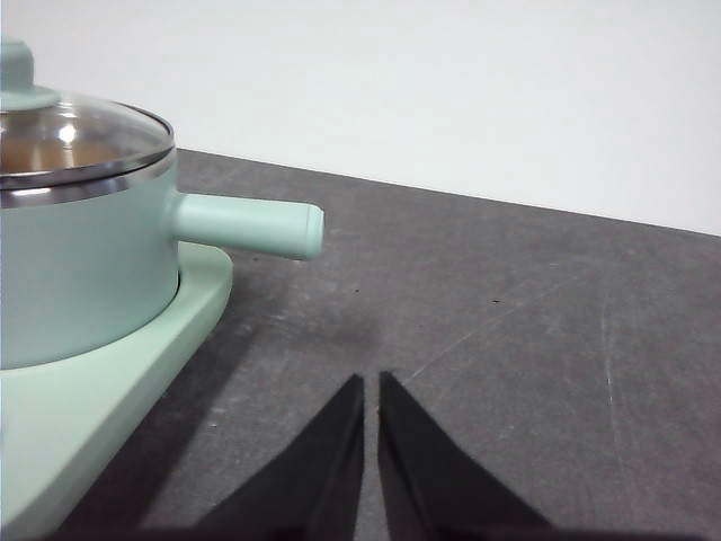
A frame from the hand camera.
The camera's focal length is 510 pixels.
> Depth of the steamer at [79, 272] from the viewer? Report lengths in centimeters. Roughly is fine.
about 23 centimeters
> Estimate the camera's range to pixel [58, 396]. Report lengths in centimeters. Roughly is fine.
about 23 centimeters
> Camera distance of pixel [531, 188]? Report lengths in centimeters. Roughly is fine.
about 70 centimeters
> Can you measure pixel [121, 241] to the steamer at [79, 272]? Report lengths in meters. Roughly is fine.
about 0.02 meters
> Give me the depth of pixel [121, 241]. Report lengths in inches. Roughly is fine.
about 10 inches
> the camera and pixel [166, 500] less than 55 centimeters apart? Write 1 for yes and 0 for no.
1
